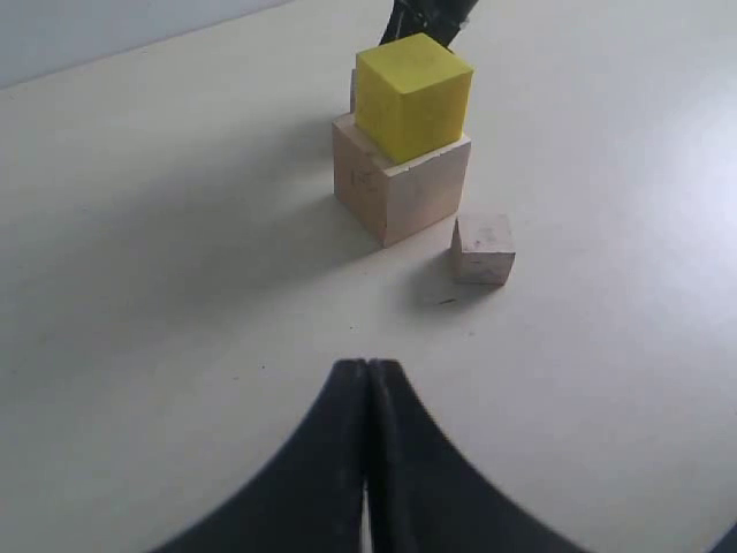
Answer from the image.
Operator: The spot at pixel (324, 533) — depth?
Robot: Looks like 2.4 in.
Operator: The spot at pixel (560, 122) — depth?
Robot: Looks like 23.1 in.
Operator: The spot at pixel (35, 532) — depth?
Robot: Looks like 12.8 in.
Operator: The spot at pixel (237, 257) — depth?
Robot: Looks like 18.2 in.
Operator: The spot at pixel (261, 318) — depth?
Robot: Looks like 16.7 in.
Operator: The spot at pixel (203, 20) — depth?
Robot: Looks like 27.1 in.
